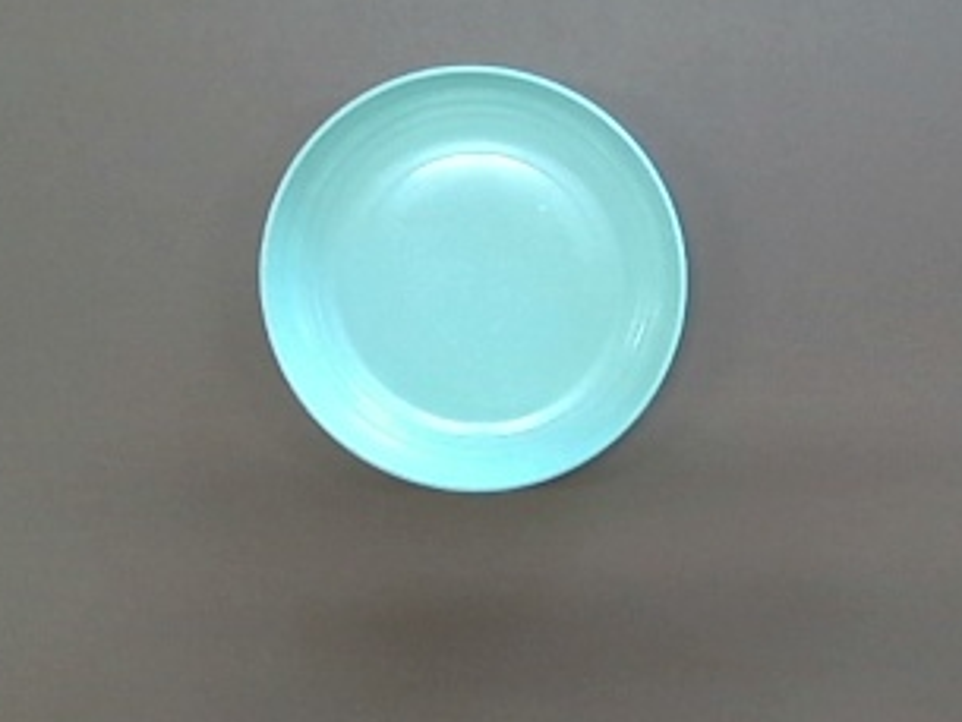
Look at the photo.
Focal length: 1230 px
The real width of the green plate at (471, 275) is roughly 20.0 centimetres.
